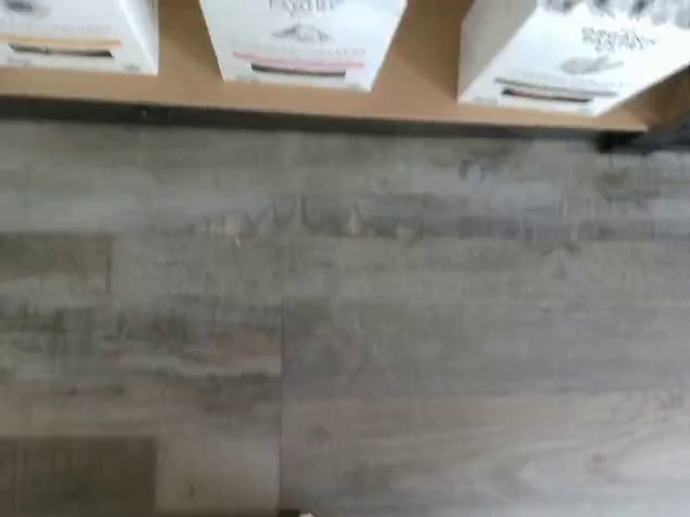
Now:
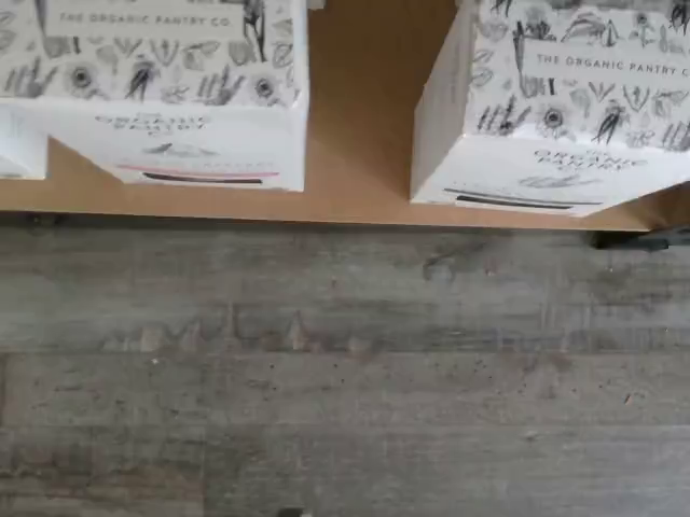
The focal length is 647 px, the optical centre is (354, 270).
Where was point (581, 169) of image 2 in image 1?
[612, 50]
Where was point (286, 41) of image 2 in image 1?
out of view
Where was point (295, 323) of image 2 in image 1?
[353, 213]
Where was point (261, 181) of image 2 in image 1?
[345, 75]
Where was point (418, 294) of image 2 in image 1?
[455, 190]
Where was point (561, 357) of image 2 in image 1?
[571, 243]
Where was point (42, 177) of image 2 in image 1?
[155, 72]
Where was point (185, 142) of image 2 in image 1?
[311, 22]
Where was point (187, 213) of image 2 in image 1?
[274, 109]
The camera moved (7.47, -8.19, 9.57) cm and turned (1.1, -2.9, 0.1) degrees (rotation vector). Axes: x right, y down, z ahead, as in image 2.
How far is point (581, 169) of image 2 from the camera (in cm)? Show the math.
Match in image 1: (612, 50)
Lens distortion: small
With the camera's turn undone = (612, 50) rotated by (-1.1, 2.9, -0.1) degrees = (649, 59)
Shift in y = 59 - 169 = -110 px
Pixels from centre = 59 - 270 = -211 px
Depth = (focal length * move down - pixels from centre * move ahead) / shift = (647 * (-8.19) - (-211) * 9.57) / (-110) = (-5298.93 - (-2019.27)) / (-110) = -3279.66 / (-110) = 29.8 cm
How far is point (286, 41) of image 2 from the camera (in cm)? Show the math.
Match in image 1: out of view, so can't triangulate
Estimated depth ~ 25.7 cm
